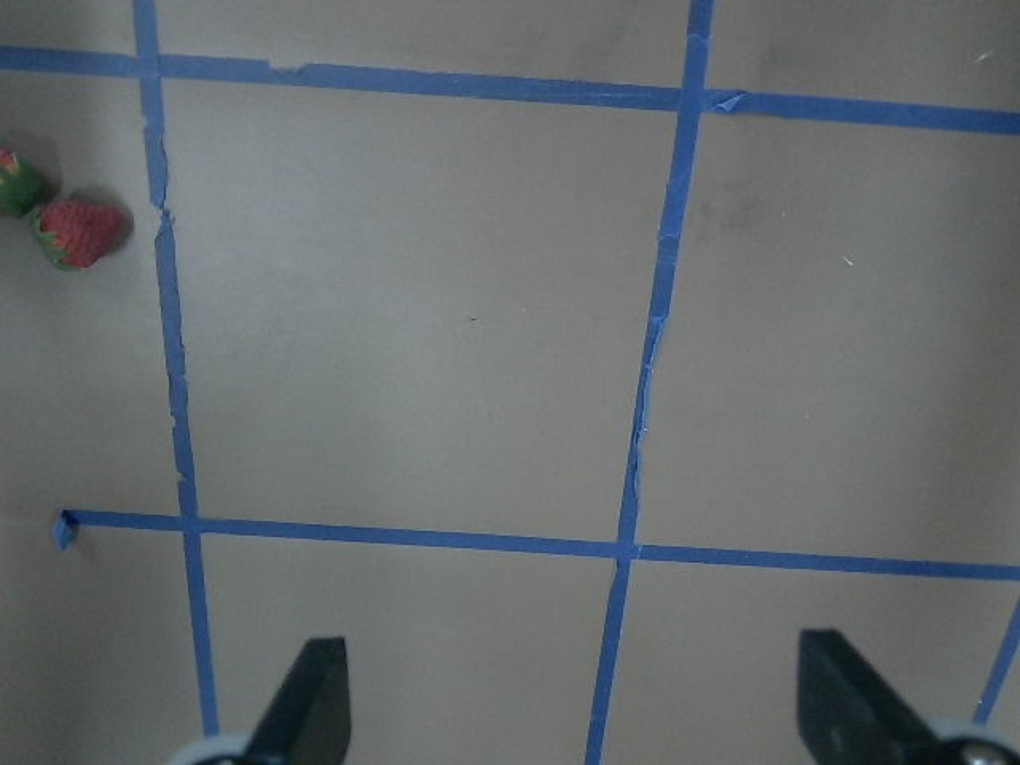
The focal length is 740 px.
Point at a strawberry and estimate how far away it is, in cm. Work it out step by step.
Location: (75, 231)
Opposite edges: (78, 201), (78, 268)
Apparent span = 268 - 201 = 67 px
True span ~ 3.0 cm
Distance from the camera = focal length * true span / apparent span = 740 * 3.0 / 67 = 33.1 cm
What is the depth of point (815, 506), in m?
0.407
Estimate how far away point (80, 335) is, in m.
0.376
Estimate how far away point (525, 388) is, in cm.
38.4
